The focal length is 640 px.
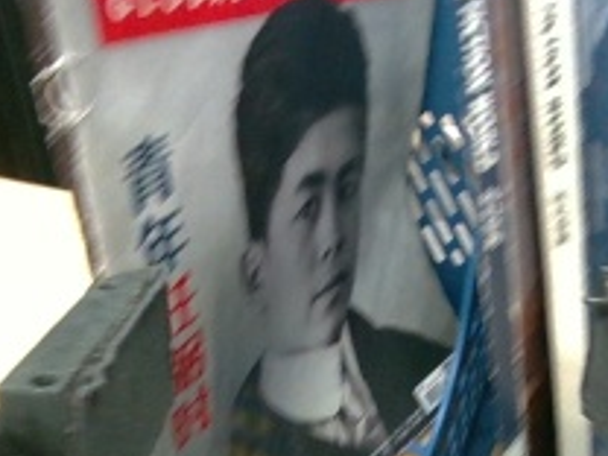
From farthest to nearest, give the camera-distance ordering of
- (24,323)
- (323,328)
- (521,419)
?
(24,323) > (323,328) > (521,419)

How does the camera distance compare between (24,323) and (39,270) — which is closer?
(24,323)

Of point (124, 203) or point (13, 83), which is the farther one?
point (13, 83)

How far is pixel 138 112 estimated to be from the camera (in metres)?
0.156

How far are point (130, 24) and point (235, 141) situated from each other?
5.4 centimetres

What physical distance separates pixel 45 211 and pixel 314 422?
1.269 feet

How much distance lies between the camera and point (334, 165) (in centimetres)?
26.3

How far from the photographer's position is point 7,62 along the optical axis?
1514 millimetres

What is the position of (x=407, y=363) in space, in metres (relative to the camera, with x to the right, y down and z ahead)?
(0.053, 0.069, 0.319)

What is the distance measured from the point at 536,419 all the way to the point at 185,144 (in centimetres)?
11.3

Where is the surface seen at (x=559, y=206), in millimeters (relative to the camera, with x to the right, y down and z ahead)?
(49, -4, 122)

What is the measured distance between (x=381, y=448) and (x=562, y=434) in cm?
16.3

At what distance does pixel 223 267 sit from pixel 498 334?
0.092m

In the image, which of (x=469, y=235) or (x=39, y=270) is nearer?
(x=469, y=235)

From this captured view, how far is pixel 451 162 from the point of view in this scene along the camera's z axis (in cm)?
33.2

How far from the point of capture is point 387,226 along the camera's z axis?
12.59 inches

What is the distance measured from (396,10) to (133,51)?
159mm

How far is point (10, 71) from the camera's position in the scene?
152.1cm

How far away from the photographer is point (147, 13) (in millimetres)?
155

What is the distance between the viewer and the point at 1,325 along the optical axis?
41.7cm

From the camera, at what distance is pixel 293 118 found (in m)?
0.228

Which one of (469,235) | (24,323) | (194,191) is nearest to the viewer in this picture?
(194,191)

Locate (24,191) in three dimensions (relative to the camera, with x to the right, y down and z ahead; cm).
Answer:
(-26.1, -3.4, 60.4)
